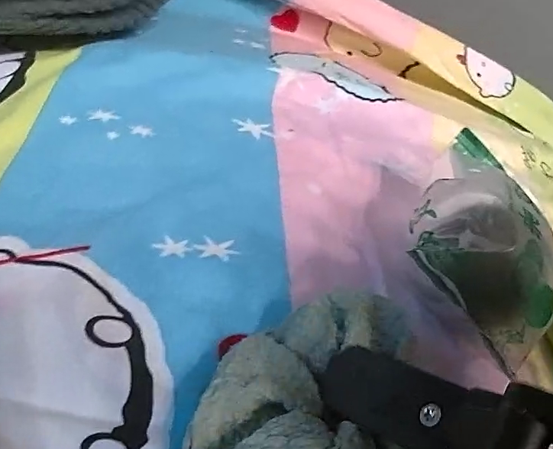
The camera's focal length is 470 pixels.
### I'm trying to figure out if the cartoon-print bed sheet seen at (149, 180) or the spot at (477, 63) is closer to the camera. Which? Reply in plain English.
The cartoon-print bed sheet seen at (149, 180) sits closer.

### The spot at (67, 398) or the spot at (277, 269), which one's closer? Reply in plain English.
The spot at (67, 398) is closer to the camera.

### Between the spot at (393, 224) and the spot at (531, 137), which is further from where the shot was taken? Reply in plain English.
the spot at (531, 137)

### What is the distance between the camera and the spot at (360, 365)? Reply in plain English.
9.6 cm, roughly.

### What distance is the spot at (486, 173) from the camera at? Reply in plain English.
Roughly 18.3 cm from the viewpoint.

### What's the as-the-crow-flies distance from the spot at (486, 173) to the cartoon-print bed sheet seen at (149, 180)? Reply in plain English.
I'd say 13.8 cm.

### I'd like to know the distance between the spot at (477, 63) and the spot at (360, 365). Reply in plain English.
Straight line: 44.5 cm.

